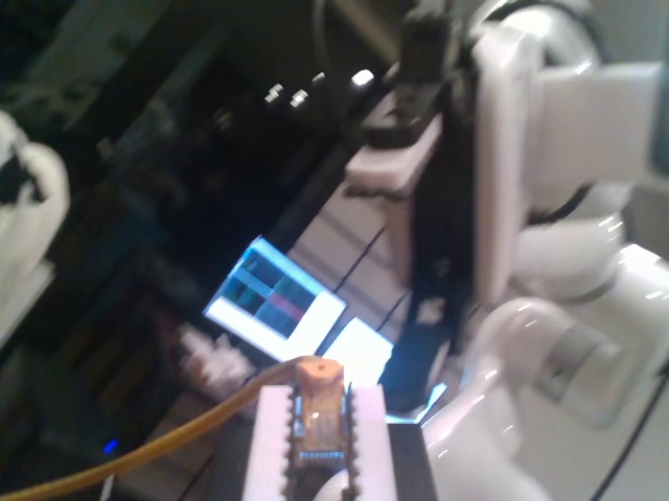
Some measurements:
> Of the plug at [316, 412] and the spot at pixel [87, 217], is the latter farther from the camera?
yes
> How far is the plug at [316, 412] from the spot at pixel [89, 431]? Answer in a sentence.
A string stretched from the plug at [316, 412] to the spot at pixel [89, 431] would measure 8.3 ft.
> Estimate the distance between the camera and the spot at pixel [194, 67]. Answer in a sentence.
Measured from the camera, the spot at pixel [194, 67] is 13.4 ft away.
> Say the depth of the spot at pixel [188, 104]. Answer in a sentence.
The spot at pixel [188, 104] lies at roughly 13.4 ft from the camera.
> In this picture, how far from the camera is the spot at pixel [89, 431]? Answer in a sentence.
From where the picture was taken, the spot at pixel [89, 431] is about 7.9 ft away.
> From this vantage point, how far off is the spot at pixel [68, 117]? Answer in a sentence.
Measured from the camera, the spot at pixel [68, 117] is 12.9 ft away.
